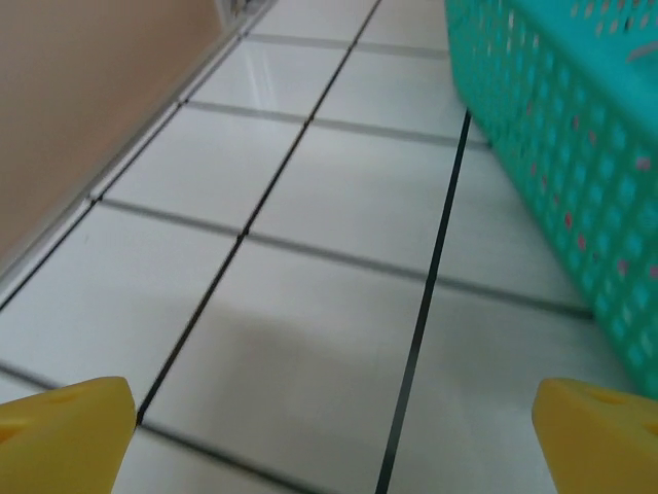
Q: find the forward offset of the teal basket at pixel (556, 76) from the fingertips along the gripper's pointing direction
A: 7.8 centimeters.
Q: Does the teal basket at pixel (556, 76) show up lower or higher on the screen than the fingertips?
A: Higher.
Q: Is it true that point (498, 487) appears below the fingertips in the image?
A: Yes.
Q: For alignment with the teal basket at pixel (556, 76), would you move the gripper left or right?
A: Right.
